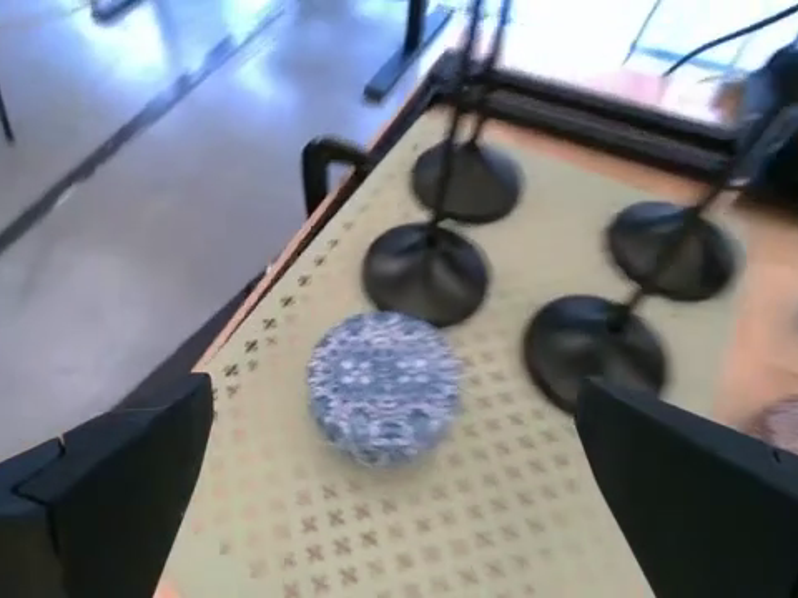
(1) open gripper how much for the blue patterned tin, in centimeters? Answer in JSON.
Solution: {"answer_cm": 5.9}
